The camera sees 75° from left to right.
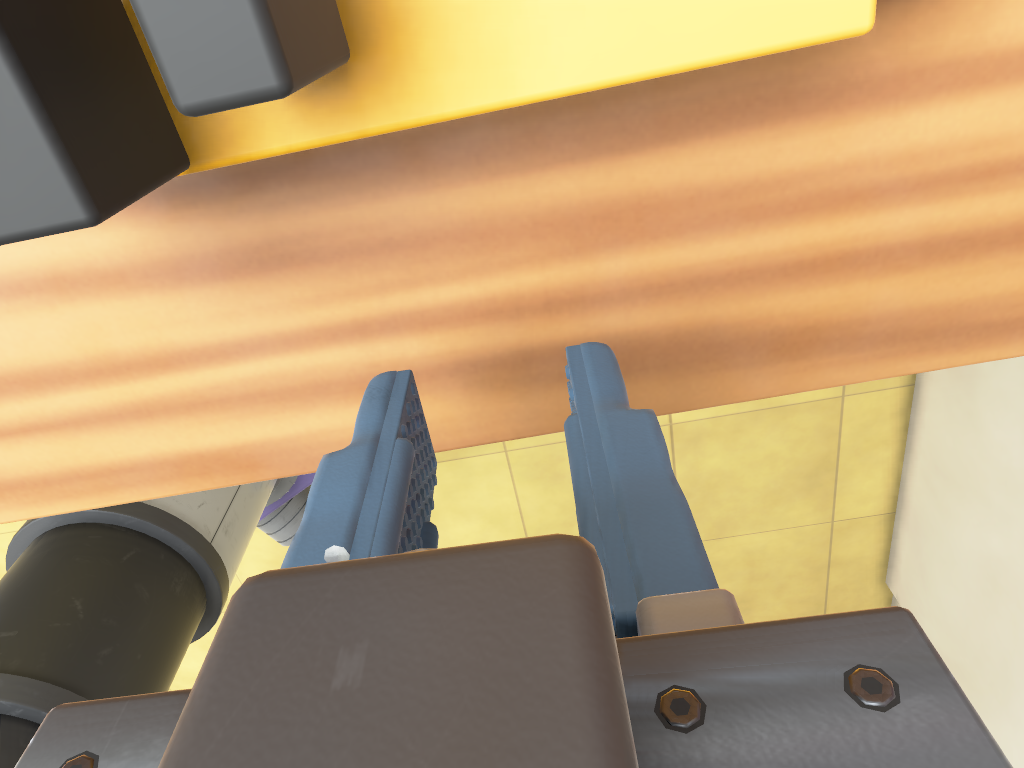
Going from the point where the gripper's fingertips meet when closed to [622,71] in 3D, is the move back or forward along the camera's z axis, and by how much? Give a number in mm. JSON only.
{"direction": "back", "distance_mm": 38}

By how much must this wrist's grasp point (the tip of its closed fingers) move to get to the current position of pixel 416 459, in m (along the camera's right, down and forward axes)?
(-0.017, 0.011, -0.016)

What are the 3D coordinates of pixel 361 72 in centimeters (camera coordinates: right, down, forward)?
(-2.7, -5.6, 11.9)

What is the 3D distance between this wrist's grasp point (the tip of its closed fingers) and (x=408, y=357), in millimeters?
48

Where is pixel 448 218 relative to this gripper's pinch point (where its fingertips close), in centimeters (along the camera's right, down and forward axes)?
(-1.3, -4.9, 1.6)

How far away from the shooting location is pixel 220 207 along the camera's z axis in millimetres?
172

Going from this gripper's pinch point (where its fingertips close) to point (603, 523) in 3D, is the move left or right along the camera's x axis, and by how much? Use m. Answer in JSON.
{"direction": "right", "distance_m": 0.017}

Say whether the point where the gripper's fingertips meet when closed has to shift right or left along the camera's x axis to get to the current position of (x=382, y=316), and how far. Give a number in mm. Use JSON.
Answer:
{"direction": "left", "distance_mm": 33}

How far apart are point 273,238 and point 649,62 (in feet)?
0.35

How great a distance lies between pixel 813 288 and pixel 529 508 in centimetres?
113.2

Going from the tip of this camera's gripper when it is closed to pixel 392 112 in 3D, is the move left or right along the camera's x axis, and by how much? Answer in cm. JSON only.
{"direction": "left", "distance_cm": 1.9}

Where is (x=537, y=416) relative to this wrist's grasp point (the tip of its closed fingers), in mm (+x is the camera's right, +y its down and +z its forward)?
(11, 5, 49)

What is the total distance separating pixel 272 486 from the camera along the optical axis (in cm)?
67.3

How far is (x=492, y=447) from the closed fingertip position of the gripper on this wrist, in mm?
1056

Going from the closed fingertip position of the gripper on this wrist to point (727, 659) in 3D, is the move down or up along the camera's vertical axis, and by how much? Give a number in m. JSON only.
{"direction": "down", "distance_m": 0.022}

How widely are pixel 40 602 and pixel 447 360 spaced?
1.308 ft

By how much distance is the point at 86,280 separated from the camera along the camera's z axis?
0.595ft

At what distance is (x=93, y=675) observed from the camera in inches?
16.28

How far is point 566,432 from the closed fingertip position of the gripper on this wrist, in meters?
0.04

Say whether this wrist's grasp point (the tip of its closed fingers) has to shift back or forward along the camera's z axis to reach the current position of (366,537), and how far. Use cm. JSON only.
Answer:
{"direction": "back", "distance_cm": 5.2}
